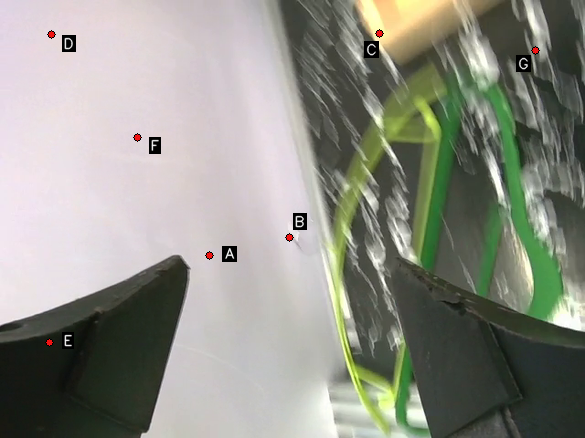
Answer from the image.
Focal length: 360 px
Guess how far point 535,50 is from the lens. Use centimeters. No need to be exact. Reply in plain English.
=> Point 535,50 has a depth from the camera of 33 cm.
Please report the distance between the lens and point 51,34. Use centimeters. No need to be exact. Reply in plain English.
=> Point 51,34 is at a depth of 37 cm.
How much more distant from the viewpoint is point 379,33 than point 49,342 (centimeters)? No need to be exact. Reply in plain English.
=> Seen from the camera, point 379,33 lies further off than point 49,342 by about 32 cm.
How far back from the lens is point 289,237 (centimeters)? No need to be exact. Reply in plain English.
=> The depth of point 289,237 is 53 cm.
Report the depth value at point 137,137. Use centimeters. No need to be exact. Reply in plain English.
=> Seen from the camera, point 137,137 lies at a depth of 41 cm.
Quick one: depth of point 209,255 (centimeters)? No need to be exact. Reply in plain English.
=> The camera sees point 209,255 at a depth of 43 cm.
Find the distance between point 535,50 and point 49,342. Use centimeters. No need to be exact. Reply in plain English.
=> Point 535,50 and point 49,342 sit about 43 cm from each other.
